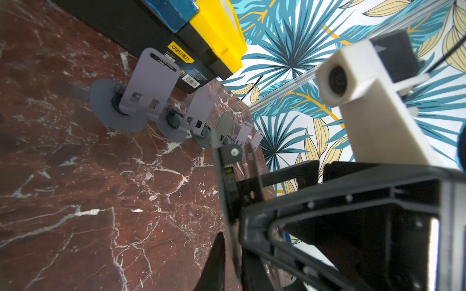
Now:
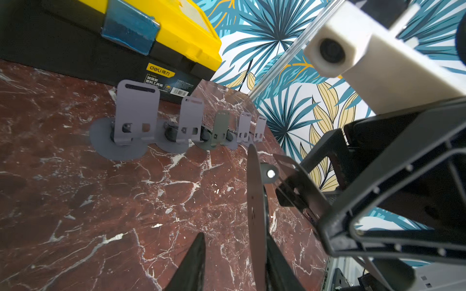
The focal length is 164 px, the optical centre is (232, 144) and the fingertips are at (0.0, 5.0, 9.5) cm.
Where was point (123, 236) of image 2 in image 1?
[99, 212]
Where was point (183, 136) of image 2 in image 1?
[186, 125]
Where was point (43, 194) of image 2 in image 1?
[19, 139]
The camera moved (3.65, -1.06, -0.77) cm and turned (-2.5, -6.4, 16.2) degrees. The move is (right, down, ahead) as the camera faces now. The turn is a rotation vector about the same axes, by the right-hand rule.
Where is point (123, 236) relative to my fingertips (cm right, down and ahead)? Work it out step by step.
Match in image 1: (99, 212)
Lens distortion: small
Corrected for the turn = (99, 212) rotated by (2.5, 6.4, -16.2) degrees = (149, 228)
Disparity in x = 149 − 123 = 26 px
Pixels from centre = 149 − 232 = -83 px
Depth = (focal length × move right − pixels from centre × move ahead) / disparity = (164 × 3.65 − (-83) × (-0.77)) / 26 = (598.6 − 63.91) / 26 = 534.69 / 26 = 20.6 cm
Right of the camera ≈ -13.8 cm
Down from the camera ≈ 10.8 cm
Offset = (right, down, depth) − fingertips = (-13.8, 10.8, 20.6) − (0.0, 5.0, 9.5) = (-13.8, 5.8, 11.1) cm
Between the fingers? no
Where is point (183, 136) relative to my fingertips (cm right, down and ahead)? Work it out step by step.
Match in image 1: (186, 125)
Lens distortion: small
Corrected for the turn = (186, 125) rotated by (2.5, 6.4, -16.2) degrees = (201, 129)
Disparity in x = 201 − 183 = 18 px
Pixels from centre = 201 − 232 = -31 px
Depth = (focal length × move right − pixels from centre × move ahead) / disparity = (164 × 3.65 − (-31) × (-0.77)) / 18 = (598.6 − 23.87) / 18 = 574.73 / 18 = 31.9 cm
Right of the camera = (x − centre x) × depth / focal length = (183 − 232) × 31.9 / 164 = -9.5 cm
Down from the camera = (y − centre y) × depth / focal length = (136 − 144) × 31.9 / 164 = -1.6 cm
Offset = (right, down, depth) − fingertips = (-9.5, -1.6, 31.9) − (0.0, 5.0, 9.5) = (-9.5, -6.6, 22.4) cm
Between the fingers? no
